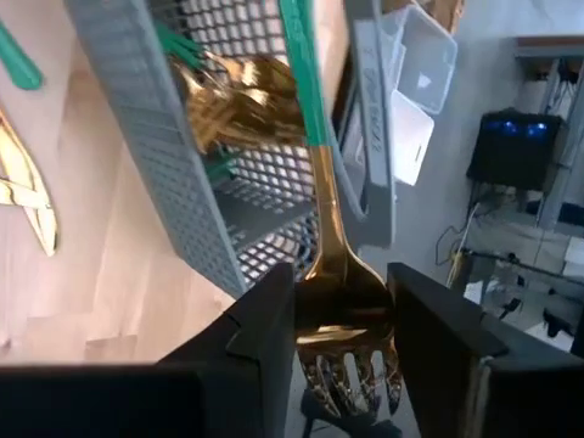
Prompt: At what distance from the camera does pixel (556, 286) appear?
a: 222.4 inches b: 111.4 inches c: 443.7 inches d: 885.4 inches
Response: b: 111.4 inches

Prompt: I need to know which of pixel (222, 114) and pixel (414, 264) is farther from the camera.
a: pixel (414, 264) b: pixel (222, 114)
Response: a: pixel (414, 264)

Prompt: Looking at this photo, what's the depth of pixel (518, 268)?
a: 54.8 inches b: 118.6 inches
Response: b: 118.6 inches

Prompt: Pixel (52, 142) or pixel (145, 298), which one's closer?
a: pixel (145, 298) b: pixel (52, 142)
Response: b: pixel (52, 142)

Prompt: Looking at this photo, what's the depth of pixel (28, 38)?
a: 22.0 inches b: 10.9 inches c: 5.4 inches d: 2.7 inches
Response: b: 10.9 inches

